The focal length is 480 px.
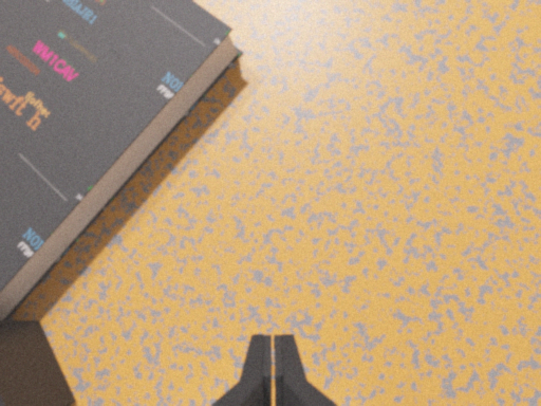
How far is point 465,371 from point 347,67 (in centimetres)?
13.8

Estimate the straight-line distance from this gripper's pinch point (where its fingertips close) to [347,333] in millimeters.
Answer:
54

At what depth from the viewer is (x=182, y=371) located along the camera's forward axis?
20.3cm

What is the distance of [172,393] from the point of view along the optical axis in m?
0.201

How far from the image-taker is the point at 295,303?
0.201 meters

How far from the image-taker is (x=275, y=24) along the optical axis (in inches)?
9.16

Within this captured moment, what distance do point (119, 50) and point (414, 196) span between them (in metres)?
0.147

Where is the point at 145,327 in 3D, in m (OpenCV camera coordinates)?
(-0.055, 0.054, 0.210)

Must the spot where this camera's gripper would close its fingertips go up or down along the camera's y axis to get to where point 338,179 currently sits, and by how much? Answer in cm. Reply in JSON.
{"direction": "up", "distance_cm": 5.7}

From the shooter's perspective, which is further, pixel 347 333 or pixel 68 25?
pixel 68 25

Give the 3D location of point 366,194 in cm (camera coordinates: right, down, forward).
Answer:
(4.1, -0.4, 20.6)

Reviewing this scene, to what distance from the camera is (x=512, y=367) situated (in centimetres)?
18.1

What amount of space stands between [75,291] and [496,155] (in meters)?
0.193

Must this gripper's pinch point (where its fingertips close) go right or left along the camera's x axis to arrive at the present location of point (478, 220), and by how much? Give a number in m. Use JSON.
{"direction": "right", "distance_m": 0.083}

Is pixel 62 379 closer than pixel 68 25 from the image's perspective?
Yes

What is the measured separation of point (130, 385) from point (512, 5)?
0.235 metres

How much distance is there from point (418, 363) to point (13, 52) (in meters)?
0.231

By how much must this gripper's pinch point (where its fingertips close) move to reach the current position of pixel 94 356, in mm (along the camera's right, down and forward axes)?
(-78, 21, 61)

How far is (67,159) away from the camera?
0.698ft

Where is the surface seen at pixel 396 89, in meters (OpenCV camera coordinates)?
(0.056, -0.051, 0.214)

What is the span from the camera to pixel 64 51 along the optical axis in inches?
8.92

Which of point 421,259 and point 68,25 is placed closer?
point 421,259

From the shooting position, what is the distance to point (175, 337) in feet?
0.678

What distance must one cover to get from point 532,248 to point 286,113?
11.6 centimetres

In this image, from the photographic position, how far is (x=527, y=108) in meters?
0.202
